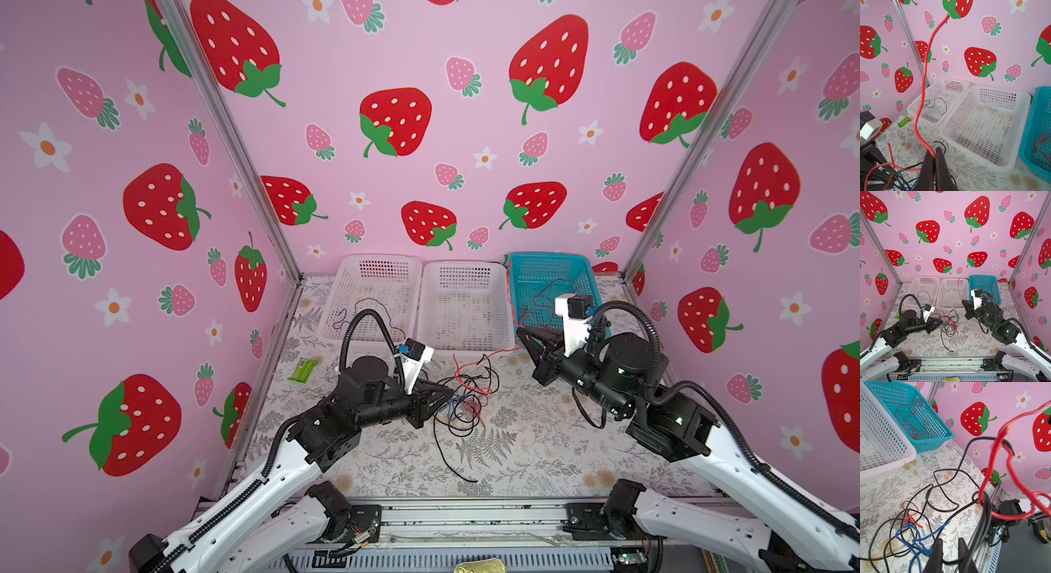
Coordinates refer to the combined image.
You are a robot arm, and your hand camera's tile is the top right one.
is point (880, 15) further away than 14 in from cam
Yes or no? yes
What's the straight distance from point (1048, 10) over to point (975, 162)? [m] 0.565
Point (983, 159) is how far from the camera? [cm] 34.7
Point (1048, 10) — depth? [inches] 16.8
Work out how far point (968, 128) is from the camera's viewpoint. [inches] 21.8
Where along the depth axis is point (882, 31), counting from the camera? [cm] 58.6
